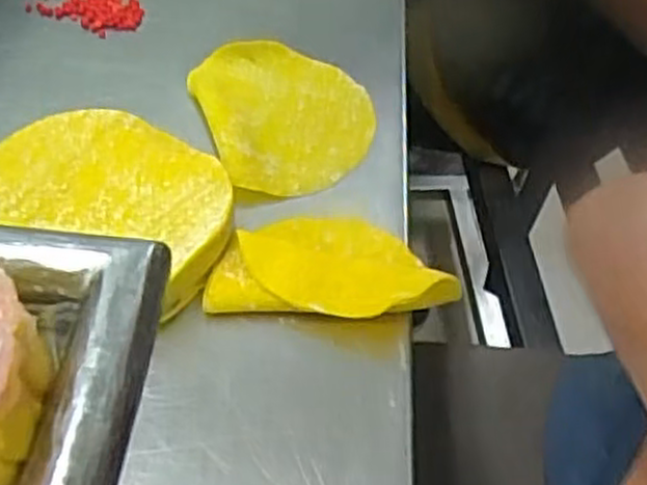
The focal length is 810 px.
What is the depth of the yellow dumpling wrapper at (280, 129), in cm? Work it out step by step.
Edge pixels: (199, 110), (375, 110)
Actual span ≈ 6.4 cm
Span in pixels = 375 - 199 = 176 px
Distance from the camera = focal length × actual span / span in pixels = 810 × 6.4 / 176 = 29.5 cm
